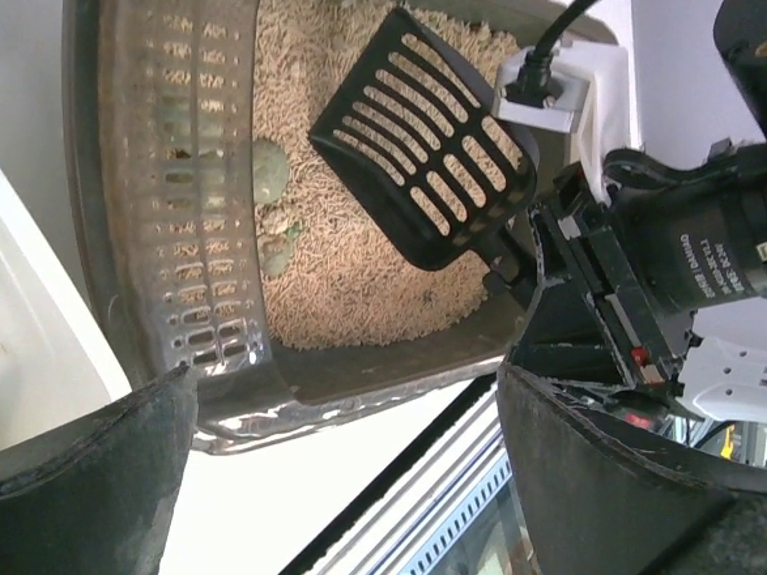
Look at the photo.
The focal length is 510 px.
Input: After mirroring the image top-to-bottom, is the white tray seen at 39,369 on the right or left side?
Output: left
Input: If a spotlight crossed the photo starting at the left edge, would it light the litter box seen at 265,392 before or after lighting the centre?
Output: before
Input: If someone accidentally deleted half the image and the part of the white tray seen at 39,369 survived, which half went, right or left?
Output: right
